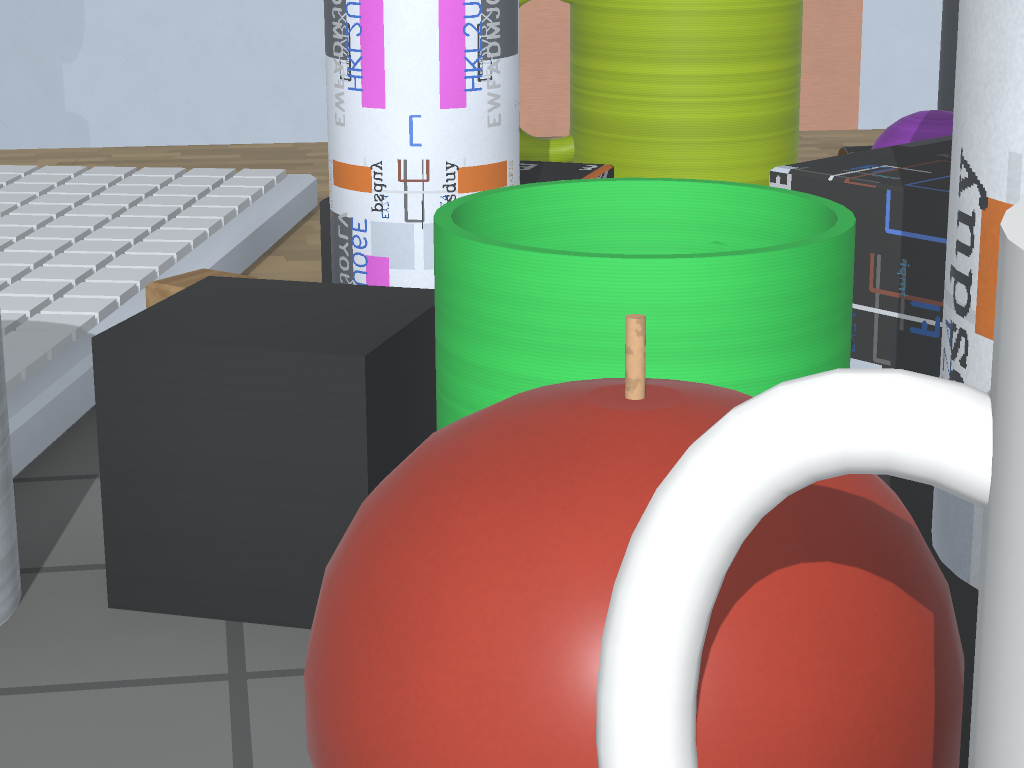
The depth of the block at (252, 438) is 38 cm.
The camera sees pixel (456, 694) at a depth of 23 cm.
The vector from pixel (403, 442) to the block at (252, 438) has a length of 3 cm.
Relative to the camera, pixel (788, 543) sits at a depth of 23 cm.
